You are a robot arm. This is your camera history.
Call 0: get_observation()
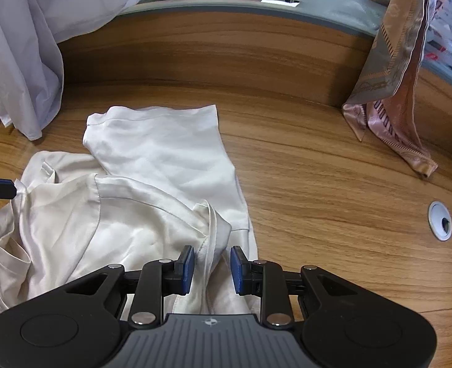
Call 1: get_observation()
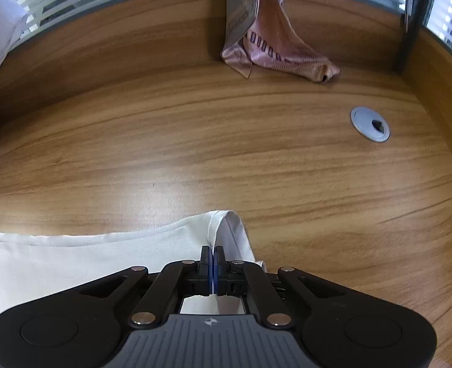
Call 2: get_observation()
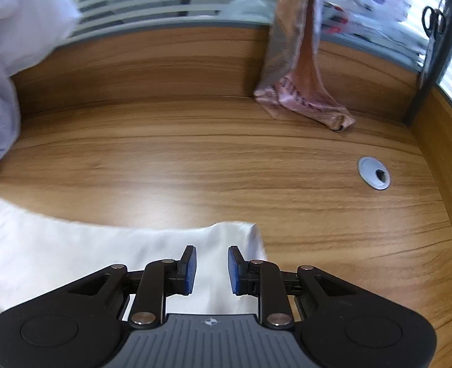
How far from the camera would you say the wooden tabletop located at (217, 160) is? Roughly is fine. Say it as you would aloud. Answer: twenty-six centimetres
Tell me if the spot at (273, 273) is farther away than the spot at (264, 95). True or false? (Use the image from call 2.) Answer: false
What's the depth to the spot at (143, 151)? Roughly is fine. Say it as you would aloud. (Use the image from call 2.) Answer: twenty-seven centimetres
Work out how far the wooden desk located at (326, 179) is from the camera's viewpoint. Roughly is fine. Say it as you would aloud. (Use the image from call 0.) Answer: twenty-five centimetres
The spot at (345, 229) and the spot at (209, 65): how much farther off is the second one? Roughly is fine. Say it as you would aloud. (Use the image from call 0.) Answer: eight centimetres
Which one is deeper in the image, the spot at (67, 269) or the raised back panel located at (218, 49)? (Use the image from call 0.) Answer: the raised back panel located at (218, 49)
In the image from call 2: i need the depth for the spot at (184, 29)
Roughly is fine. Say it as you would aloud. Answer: twenty-eight centimetres
